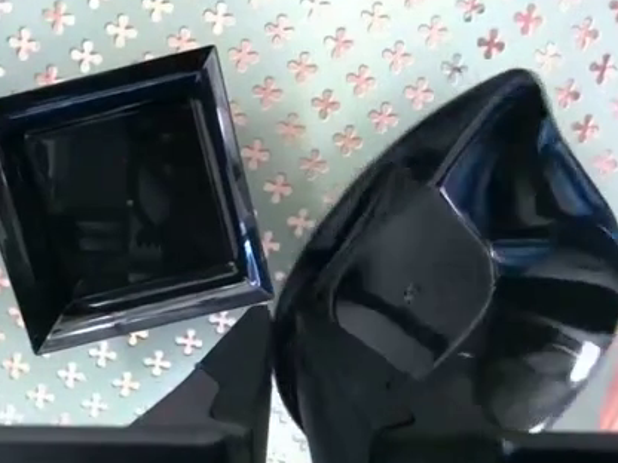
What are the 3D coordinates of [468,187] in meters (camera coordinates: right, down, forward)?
(0.032, -0.009, 0.104)

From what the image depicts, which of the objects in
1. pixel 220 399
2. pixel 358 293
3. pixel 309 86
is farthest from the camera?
pixel 309 86

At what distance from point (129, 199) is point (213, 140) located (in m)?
0.026

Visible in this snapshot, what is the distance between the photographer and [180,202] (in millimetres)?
123

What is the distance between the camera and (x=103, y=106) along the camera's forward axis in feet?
0.373

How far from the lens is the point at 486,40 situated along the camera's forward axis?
5.25 inches

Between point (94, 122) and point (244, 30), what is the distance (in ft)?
0.146

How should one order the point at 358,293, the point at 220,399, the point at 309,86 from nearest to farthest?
1. the point at 220,399
2. the point at 358,293
3. the point at 309,86

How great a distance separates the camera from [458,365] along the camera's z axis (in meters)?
0.110

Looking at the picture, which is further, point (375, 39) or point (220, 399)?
point (375, 39)

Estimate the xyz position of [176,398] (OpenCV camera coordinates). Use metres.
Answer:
(-0.018, 0.022, 0.062)

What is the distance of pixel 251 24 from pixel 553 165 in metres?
0.078

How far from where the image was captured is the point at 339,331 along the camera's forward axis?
9.3 cm

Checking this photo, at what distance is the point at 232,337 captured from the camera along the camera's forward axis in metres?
0.085

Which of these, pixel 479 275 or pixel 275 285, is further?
pixel 275 285

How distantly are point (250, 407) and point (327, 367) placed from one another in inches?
0.87

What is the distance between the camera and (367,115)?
13.1 cm

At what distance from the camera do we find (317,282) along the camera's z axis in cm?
10.4

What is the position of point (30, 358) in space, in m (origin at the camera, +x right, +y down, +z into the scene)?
(-0.079, 0.036, 0.126)

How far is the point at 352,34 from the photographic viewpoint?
0.418ft

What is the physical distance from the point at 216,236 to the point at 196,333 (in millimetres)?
29

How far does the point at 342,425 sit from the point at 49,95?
0.312 feet
